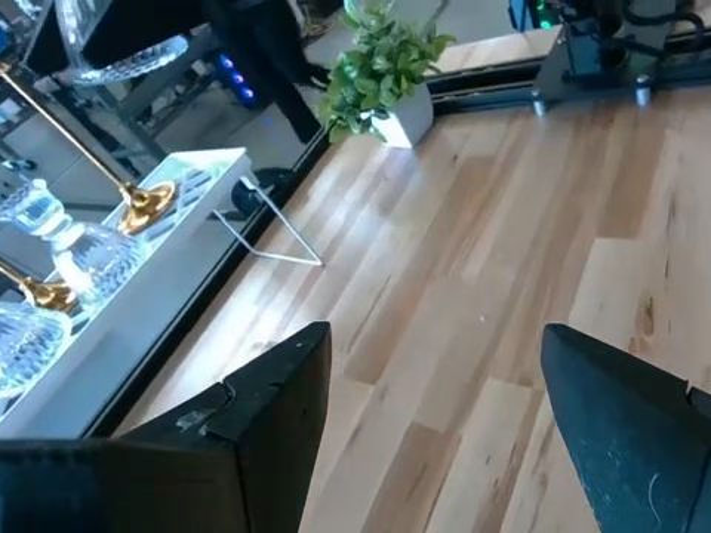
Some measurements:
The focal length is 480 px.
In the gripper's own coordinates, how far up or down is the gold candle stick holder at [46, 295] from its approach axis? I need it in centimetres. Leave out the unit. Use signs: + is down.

+9.5

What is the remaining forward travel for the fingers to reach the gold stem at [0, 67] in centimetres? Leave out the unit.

28.9

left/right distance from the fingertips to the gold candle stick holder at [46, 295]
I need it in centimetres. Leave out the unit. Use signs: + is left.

+29.2

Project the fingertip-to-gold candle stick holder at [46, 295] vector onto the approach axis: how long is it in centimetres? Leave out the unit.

25.7

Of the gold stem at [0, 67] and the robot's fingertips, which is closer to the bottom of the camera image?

the robot's fingertips

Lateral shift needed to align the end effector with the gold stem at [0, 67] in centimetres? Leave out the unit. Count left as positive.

+30.7

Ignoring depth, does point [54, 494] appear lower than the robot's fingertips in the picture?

yes

